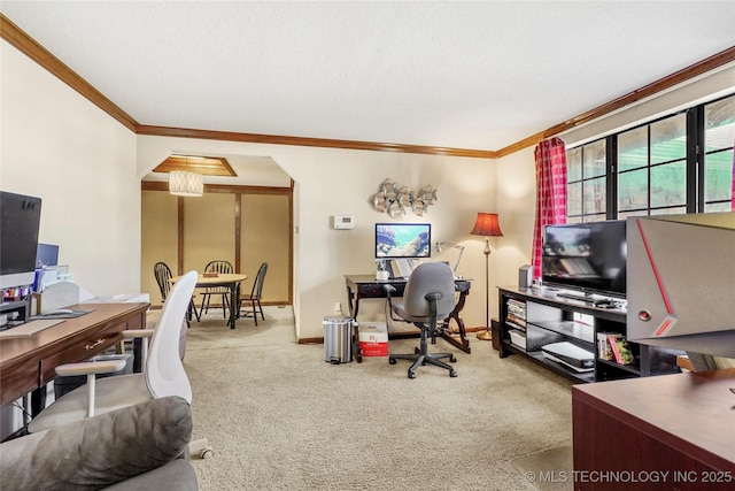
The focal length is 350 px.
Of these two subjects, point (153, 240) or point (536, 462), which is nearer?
point (536, 462)

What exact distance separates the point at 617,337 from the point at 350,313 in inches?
95.1

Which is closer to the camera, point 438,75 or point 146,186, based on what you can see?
point 438,75

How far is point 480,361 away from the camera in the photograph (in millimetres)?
3348

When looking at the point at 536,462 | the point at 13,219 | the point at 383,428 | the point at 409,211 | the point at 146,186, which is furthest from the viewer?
the point at 146,186

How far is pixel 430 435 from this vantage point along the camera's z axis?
207 cm

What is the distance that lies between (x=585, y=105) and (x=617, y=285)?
1.55m

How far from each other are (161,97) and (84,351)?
6.90 feet

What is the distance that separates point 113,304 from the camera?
2.18 meters

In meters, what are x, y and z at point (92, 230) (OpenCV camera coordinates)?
(-2.12, -0.11, 2.70)

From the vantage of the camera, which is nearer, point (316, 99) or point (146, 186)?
point (316, 99)

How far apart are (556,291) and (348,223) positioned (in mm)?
2185

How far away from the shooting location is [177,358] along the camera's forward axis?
167 centimetres

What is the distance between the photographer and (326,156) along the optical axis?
400cm

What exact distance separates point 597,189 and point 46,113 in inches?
166

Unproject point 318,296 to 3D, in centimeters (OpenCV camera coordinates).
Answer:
(-55, 57, 398)

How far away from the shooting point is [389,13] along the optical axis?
1.78 m

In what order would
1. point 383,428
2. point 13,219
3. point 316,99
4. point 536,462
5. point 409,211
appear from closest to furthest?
point 13,219, point 536,462, point 383,428, point 316,99, point 409,211

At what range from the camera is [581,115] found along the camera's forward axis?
3166 mm

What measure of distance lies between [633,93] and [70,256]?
14.1ft

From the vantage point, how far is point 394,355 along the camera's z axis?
3309 millimetres

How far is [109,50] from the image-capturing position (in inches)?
83.5

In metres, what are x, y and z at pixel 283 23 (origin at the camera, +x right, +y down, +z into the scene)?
(-0.45, -1.19, 1.88)
